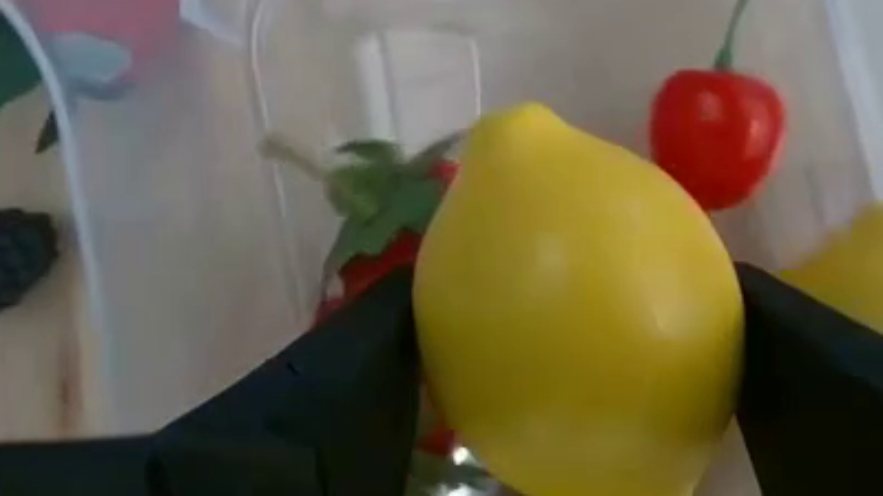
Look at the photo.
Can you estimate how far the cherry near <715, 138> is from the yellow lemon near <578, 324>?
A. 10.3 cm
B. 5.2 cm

B. 5.2 cm

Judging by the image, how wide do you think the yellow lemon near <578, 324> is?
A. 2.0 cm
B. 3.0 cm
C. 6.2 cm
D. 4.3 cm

D. 4.3 cm

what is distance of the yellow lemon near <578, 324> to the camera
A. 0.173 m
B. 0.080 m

B. 0.080 m

